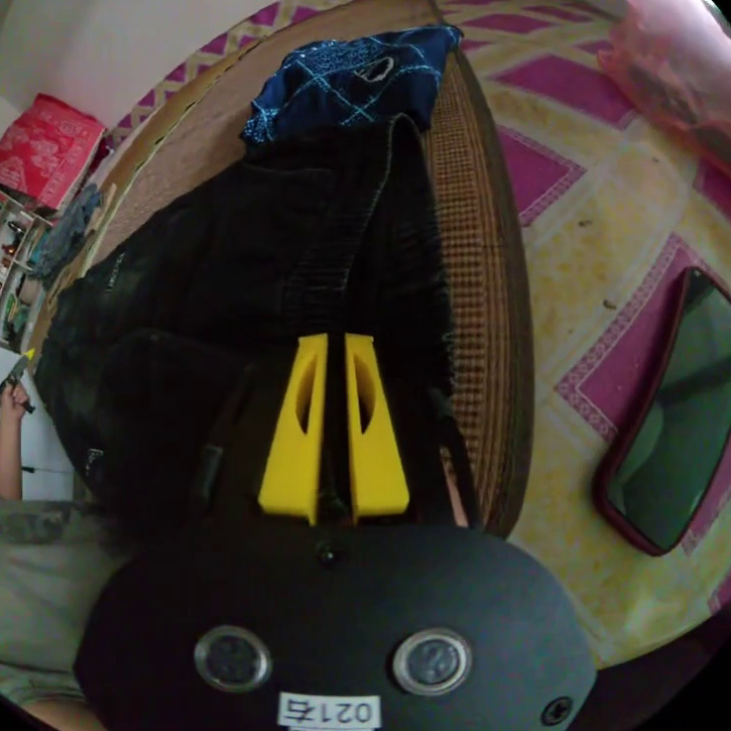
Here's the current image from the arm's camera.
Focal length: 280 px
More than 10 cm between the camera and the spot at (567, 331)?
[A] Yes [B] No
A
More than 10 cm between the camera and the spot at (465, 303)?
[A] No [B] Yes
B
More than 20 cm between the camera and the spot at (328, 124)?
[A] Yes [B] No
A
